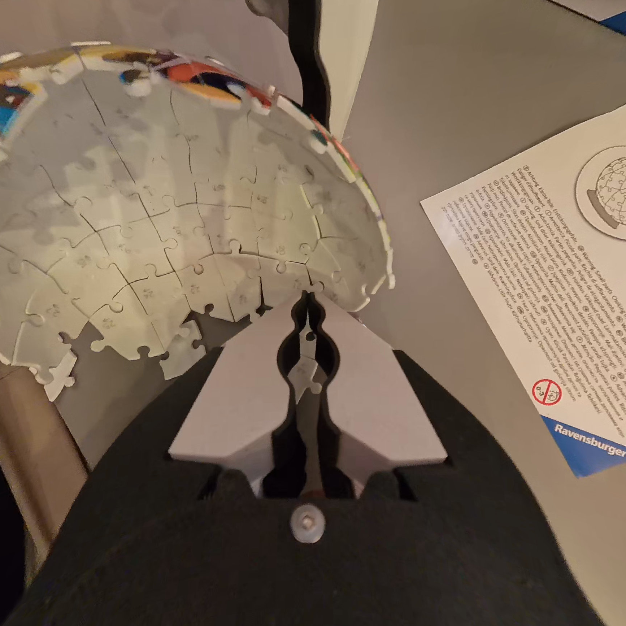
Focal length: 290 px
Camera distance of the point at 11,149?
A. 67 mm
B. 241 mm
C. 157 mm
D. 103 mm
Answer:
A
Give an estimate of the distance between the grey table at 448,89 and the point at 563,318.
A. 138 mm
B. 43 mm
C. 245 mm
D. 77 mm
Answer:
A
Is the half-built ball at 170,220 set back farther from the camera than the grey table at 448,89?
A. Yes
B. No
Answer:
B
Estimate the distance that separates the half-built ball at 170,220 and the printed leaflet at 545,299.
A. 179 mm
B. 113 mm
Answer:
A
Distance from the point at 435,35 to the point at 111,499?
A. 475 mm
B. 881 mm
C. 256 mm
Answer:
C
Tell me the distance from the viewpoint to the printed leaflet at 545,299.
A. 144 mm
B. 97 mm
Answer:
A
